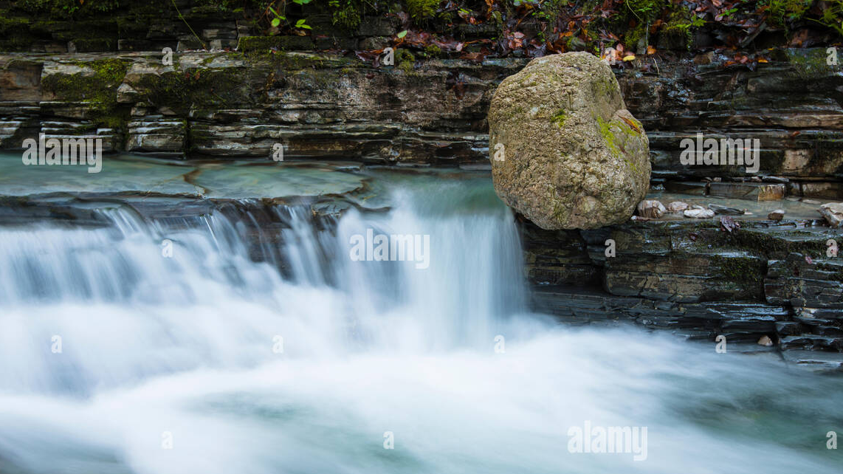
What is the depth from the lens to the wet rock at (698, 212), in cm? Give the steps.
Opposite edges: (682, 212), (714, 212)
Real span across the line of sight ≈ 29.2 cm
Apparent span = 714 − 682 = 32 px
Focal length ≈ 690 px
Depth = focal length × real span / apparent span = 690 × 29.2 / 32 = 629.6 cm
